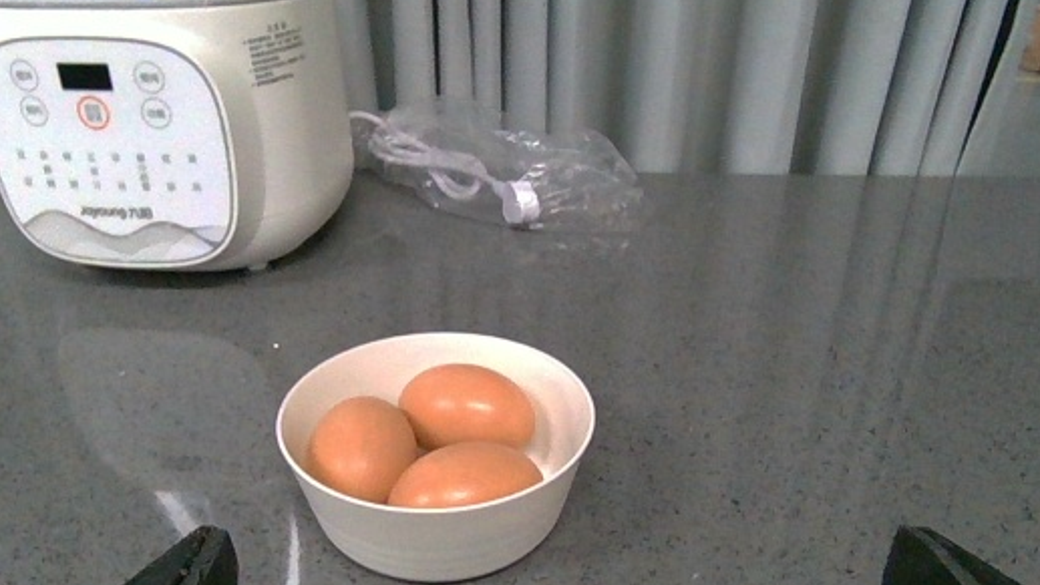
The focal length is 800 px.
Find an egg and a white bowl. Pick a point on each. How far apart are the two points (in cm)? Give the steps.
Egg: at (361, 441), depth ≈ 29.7 cm
White bowl: at (401, 541), depth ≈ 26.7 cm
Gap across the image ≈ 3.6 cm
Depth gap = 29.7 - 26.7 = 3.0 cm
Distance = sqrt(gap across the image^2 + depth gap^2) = sqrt(3.6^2 + 3.0^2) = 4.7 cm
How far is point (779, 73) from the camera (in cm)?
67.6
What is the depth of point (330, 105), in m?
0.53
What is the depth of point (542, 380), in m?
0.33
